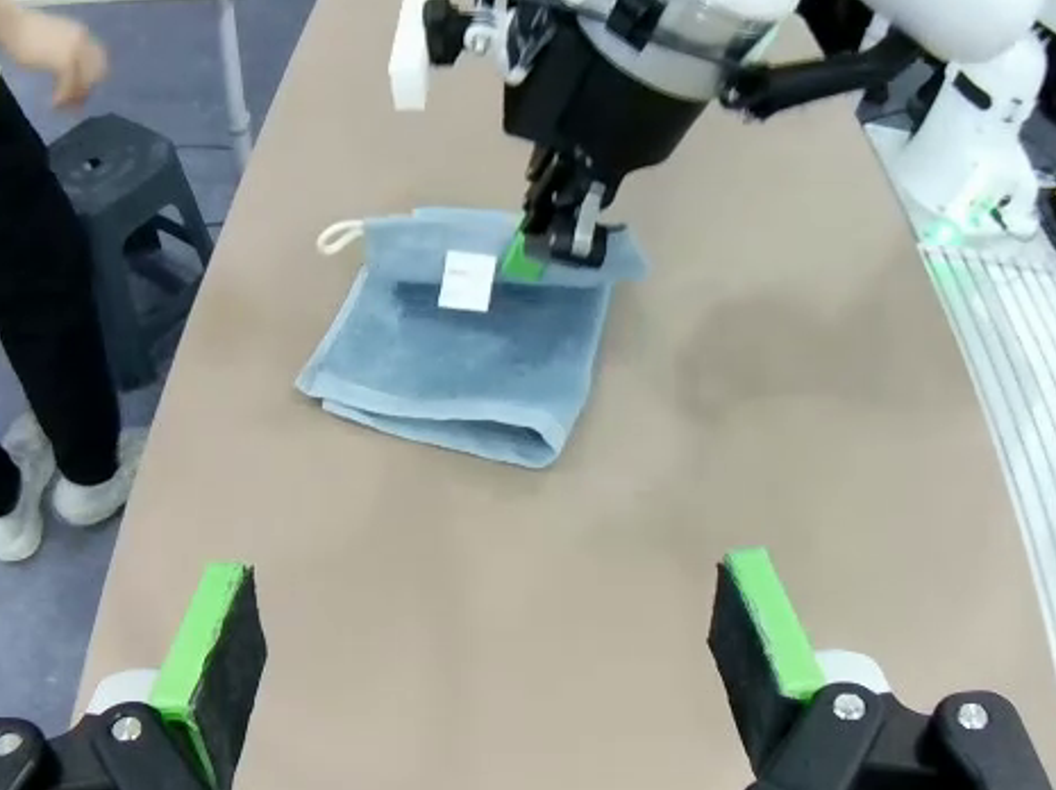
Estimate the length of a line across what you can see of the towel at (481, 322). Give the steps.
True size: about 18.1 cm
Opposite edges: (360, 270), (591, 370)
Size in pixels = sqrt((591 - 360)^2 + (370 - 270)^2) = 252 px
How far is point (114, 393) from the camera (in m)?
1.209
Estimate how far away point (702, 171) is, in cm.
70.8
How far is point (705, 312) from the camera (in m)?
0.597
